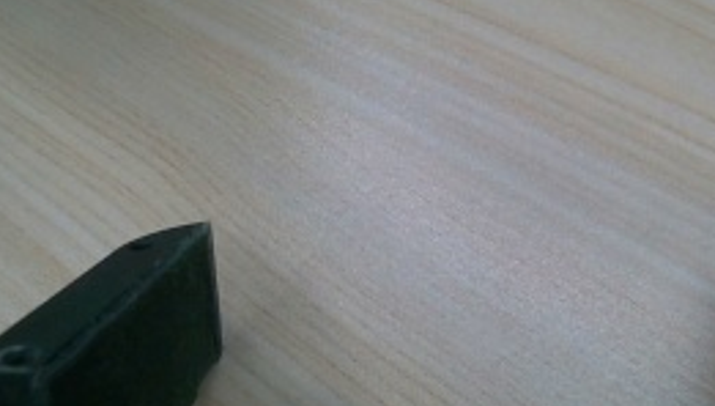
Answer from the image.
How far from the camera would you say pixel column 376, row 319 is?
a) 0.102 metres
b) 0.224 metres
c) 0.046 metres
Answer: a)
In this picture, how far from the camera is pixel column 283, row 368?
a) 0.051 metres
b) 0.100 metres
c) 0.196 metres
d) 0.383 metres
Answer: b)
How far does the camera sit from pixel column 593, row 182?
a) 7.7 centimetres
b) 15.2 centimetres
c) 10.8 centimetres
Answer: c)
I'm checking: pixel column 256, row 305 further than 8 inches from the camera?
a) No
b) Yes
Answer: a)
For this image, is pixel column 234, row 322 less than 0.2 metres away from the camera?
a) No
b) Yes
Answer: b)
